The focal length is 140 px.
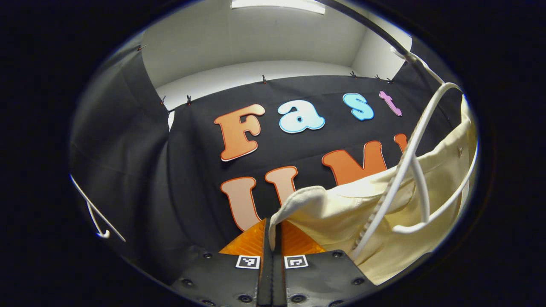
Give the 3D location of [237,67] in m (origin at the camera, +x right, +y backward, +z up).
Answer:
(-0.434, -1.303, 1.221)

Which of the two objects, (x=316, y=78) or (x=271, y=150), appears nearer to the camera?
(x=271, y=150)

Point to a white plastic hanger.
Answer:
[409,162]

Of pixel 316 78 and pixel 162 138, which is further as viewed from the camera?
pixel 316 78

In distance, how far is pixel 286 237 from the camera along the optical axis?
9.7 cm

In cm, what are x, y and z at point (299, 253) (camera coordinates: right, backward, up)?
(1.9, -7.2, -8.0)

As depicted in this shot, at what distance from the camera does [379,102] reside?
627mm

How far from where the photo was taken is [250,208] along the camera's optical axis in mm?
492

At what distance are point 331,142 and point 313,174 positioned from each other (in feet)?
0.627

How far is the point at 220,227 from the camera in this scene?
48.0 centimetres

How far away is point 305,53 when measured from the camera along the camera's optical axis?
137.9cm

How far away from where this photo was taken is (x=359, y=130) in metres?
0.576

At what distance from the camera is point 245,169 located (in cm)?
56.7

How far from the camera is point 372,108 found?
1.993 ft

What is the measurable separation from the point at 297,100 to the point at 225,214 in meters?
0.734

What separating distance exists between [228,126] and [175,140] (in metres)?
0.342

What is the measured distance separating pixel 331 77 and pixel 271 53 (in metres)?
1.142

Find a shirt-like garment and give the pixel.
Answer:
(341, 213)
